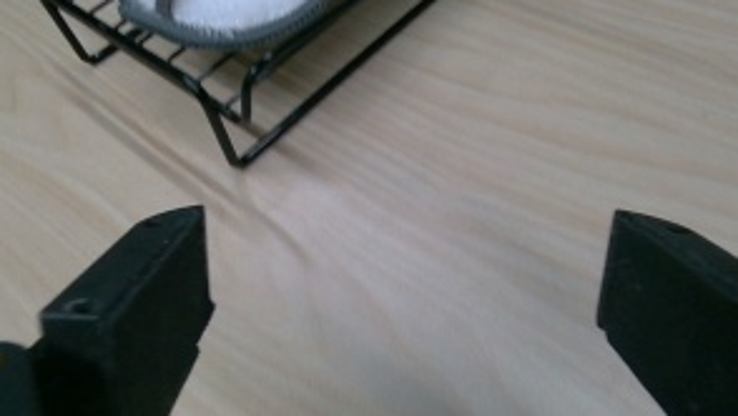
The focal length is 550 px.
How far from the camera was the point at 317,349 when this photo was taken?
0.168 m

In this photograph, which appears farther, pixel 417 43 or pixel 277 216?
pixel 417 43

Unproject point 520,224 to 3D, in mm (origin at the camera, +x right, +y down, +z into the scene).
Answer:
(51, 5, 187)

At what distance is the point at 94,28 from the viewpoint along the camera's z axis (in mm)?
196

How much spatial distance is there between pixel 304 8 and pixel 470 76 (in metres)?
0.079

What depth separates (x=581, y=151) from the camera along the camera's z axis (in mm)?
201

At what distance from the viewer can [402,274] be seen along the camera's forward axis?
0.179 m

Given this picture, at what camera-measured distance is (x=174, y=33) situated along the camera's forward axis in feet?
0.576

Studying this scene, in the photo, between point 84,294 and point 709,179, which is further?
point 709,179

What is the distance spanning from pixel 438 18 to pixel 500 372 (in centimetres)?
16.0

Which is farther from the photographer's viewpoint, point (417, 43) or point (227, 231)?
point (417, 43)

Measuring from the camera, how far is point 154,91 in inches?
9.29

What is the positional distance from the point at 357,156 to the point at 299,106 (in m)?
0.035

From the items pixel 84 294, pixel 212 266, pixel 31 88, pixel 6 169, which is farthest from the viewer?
pixel 31 88

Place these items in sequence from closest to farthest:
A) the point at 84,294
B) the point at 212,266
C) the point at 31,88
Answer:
the point at 84,294 → the point at 212,266 → the point at 31,88

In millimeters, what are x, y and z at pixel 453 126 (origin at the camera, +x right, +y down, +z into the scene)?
(32, -32, 212)

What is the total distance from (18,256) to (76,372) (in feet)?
0.527

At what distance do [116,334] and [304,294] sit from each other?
0.379ft

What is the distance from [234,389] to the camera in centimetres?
16.3

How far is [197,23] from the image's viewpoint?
0.578ft

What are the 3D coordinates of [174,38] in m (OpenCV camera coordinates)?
(-0.064, -0.056, 0.176)

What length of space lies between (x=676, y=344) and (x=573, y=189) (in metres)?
0.118

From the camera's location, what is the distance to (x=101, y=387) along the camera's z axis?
0.064m
